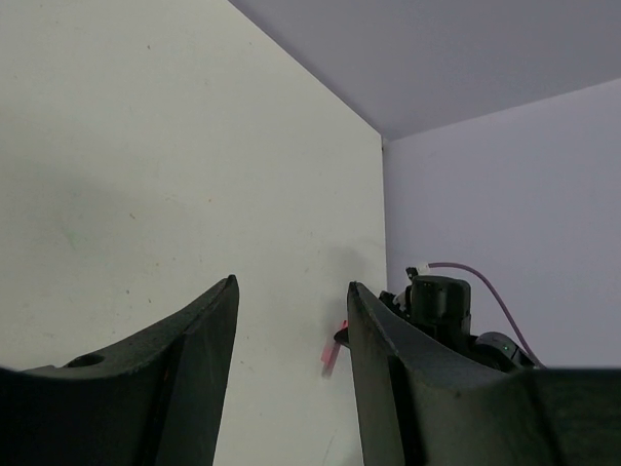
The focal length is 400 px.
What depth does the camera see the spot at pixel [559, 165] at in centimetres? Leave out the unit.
78.7
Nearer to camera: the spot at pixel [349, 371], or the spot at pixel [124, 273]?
spot at pixel [124, 273]
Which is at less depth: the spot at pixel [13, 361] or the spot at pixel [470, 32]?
spot at pixel [13, 361]
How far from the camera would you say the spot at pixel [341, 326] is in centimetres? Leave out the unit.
70.6
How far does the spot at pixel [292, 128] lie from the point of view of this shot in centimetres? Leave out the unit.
66.0
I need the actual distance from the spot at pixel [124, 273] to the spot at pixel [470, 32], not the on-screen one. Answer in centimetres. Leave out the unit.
62.6
